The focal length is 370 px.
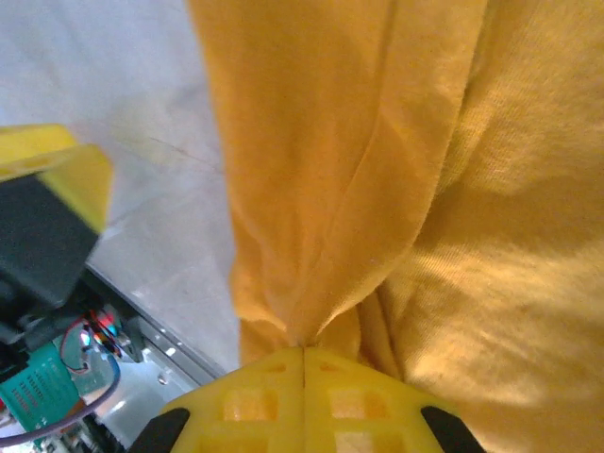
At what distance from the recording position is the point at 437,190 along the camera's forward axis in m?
0.095

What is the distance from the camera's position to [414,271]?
10.8 centimetres

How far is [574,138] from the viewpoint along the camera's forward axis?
7.3cm

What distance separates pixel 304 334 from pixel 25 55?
24.2cm

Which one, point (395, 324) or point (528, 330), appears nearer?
point (528, 330)

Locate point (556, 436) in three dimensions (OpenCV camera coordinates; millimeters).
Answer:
(73, 59, 104)

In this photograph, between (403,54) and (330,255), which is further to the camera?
(330,255)

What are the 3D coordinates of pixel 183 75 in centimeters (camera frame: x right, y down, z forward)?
(-4.3, -5.8, 13.9)

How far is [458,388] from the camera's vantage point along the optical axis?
0.119 metres

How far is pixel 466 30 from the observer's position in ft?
0.243

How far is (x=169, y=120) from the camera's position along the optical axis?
15.8cm

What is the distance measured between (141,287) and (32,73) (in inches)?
6.08

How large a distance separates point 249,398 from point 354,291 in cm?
4.4

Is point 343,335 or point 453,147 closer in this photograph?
point 453,147

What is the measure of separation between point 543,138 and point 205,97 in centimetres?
10.9

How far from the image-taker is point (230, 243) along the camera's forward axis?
0.560 ft

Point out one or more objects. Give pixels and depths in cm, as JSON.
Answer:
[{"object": "yellow shirt", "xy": [377, 142], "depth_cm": 9.4}]

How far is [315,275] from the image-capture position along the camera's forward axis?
111 mm
